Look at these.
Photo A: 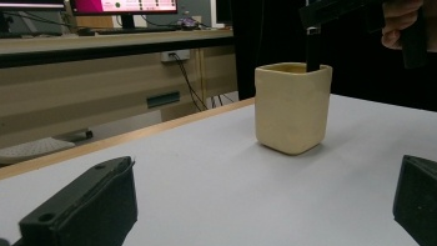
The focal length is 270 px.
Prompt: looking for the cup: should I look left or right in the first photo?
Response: right

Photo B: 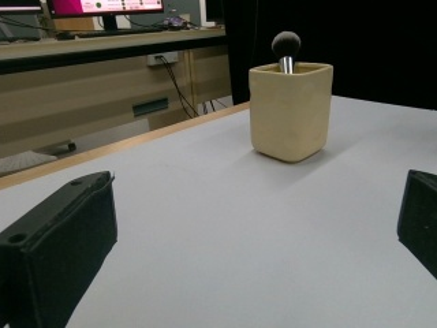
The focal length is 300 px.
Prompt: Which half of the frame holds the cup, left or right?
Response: right

